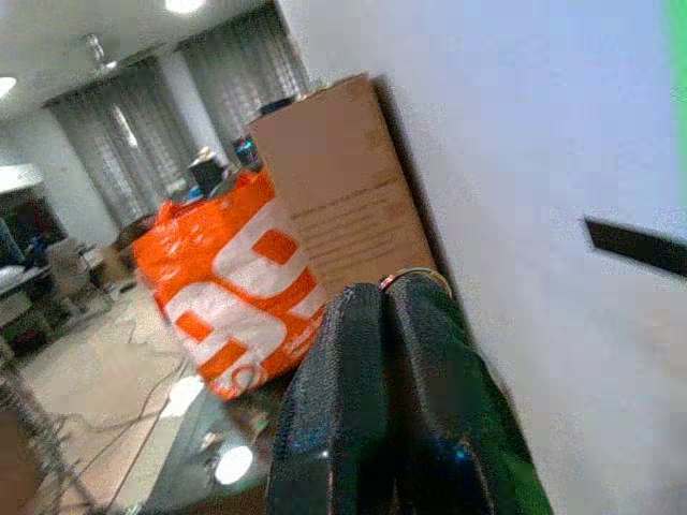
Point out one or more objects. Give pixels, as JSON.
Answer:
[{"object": "metal ring", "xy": [413, 277]}]

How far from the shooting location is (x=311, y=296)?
686mm

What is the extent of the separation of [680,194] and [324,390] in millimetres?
139

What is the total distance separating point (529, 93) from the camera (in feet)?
0.669

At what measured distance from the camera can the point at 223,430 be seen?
664mm

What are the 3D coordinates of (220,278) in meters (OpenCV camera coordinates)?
(-0.190, 0.034, 0.673)

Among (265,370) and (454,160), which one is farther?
(265,370)

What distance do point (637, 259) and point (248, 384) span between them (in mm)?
644

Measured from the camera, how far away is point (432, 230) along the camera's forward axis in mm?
586

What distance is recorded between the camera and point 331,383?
0.062 meters

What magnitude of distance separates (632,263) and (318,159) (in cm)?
41.5

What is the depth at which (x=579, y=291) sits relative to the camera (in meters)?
0.227

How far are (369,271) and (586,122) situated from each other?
1.389 feet

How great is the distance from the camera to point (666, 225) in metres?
0.148

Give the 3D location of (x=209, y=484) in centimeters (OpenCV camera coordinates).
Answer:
(-17.3, 29.7, 56.3)

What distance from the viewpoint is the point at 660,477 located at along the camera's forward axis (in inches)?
8.63

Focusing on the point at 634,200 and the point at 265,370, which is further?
the point at 265,370

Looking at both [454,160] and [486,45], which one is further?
[454,160]
